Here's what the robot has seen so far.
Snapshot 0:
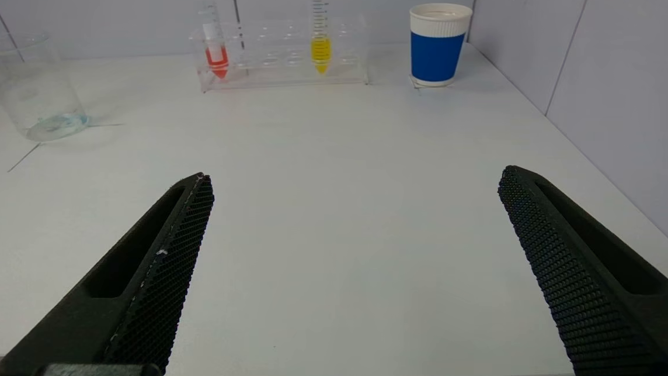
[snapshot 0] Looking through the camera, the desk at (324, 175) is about 0.37 m away.
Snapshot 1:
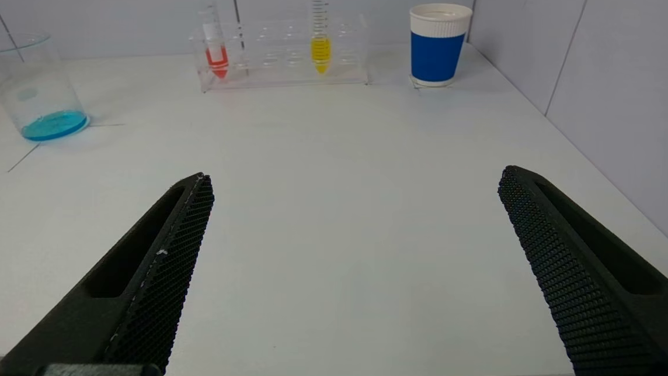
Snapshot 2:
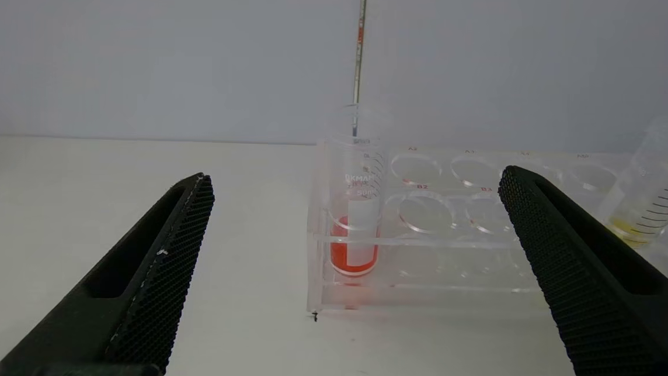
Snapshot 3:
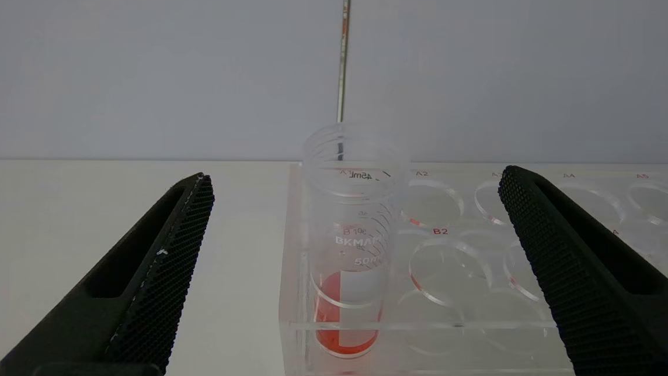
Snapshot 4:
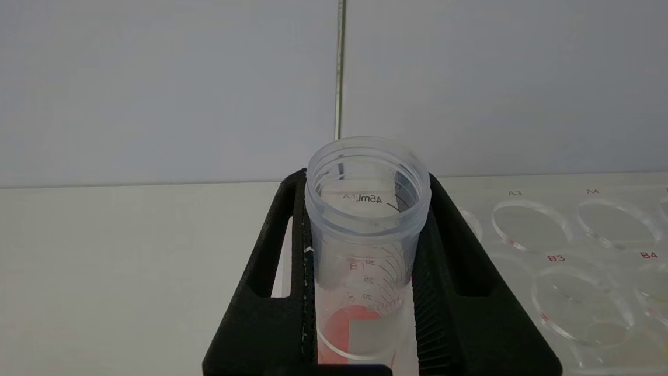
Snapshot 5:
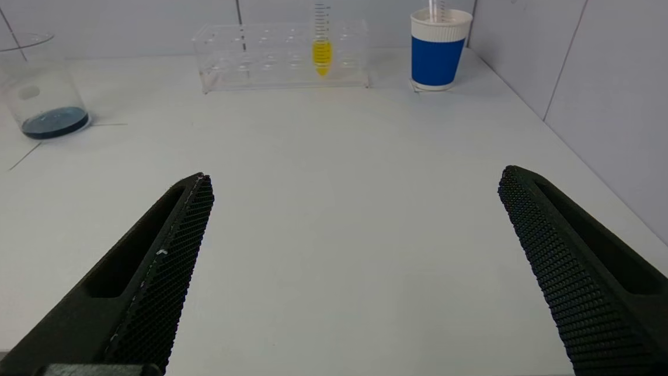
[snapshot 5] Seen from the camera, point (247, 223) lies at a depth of 0.32 m.
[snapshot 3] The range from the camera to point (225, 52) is 0.24 m.
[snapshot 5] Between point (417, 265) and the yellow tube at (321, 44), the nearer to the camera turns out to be point (417, 265).
